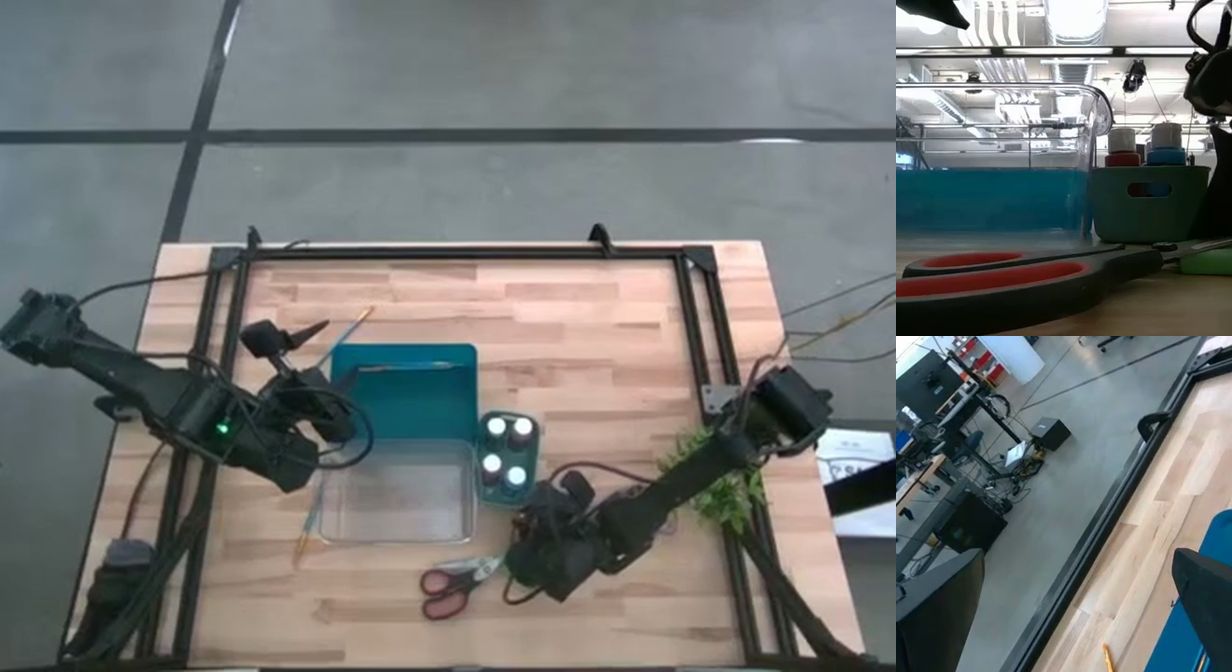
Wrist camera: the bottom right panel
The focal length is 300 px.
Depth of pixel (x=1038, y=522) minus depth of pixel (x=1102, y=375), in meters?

-1.31

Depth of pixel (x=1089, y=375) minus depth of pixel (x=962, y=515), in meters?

1.58

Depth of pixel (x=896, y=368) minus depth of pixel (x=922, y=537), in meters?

1.80

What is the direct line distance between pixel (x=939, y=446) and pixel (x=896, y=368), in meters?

2.36

